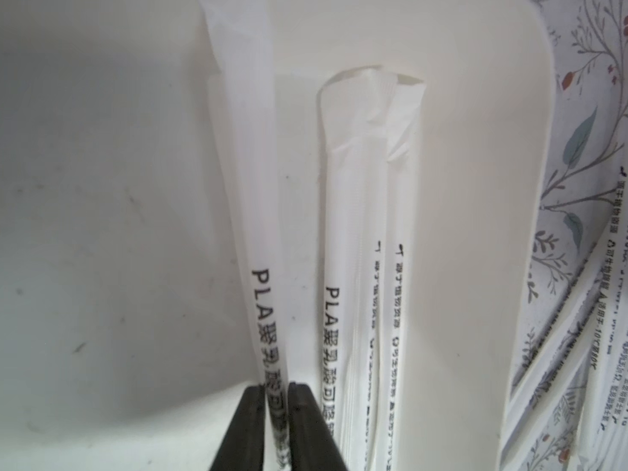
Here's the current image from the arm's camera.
fingertips to the floral-print table cover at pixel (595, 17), full move in tool frame pls
Round it. Say it as you would aloud.
Right by thirteen centimetres, up by eleven centimetres and forward by eight centimetres.
